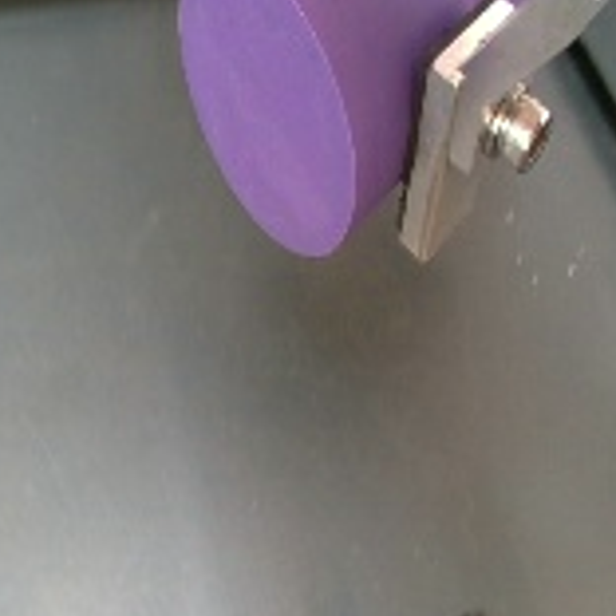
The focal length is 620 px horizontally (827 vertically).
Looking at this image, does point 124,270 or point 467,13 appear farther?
point 124,270

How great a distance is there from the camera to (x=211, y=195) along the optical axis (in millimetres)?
207

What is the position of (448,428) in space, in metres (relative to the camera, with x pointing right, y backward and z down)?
(0.040, -0.178, 0.026)

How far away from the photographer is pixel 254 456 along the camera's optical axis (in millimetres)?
171

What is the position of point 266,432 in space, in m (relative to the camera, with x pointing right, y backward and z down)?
(-0.011, -0.174, 0.026)

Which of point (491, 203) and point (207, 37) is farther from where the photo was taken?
point (491, 203)

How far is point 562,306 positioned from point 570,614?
0.07 metres

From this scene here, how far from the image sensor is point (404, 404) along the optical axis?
0.18 m

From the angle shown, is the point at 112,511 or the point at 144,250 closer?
the point at 112,511

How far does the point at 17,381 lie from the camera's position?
17.5 cm

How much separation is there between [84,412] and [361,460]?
0.08 m

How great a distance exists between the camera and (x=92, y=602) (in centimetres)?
15.2

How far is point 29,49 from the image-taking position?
0.23 m

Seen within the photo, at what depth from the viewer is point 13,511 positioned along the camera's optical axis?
0.524 feet

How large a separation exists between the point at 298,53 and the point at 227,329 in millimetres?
86

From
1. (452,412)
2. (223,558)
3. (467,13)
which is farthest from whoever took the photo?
(452,412)

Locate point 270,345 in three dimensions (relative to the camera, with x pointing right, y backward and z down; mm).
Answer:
(-11, -185, 8)

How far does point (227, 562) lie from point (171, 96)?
0.13 meters

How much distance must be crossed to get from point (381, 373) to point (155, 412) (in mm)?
65

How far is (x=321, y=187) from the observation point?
0.13m

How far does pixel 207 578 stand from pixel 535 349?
0.358ft

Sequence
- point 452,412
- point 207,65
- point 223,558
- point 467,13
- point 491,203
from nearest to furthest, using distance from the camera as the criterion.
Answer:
point 467,13 → point 207,65 → point 223,558 → point 452,412 → point 491,203

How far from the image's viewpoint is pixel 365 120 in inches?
4.50
